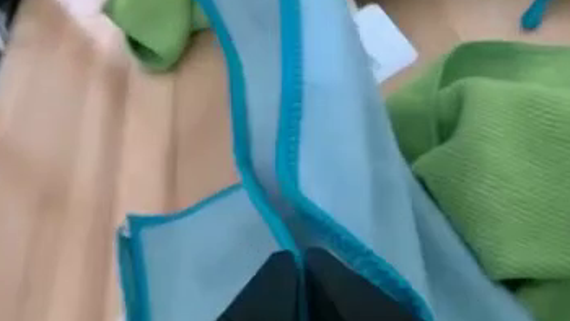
> Is point (106,240) in excess of 20 cm from the lens?
A. Yes
B. No
A
> Distance of point (179,214) from the lens?
A. 31.3 cm
B. 14.3 cm
A
> Which of point (25,284) and point (222,307) is the camera farther from?
A. point (222,307)
B. point (25,284)
B
> Where along the depth axis is point (541,271), counting from the camera?
A. 39.7 cm
B. 18.2 cm
B
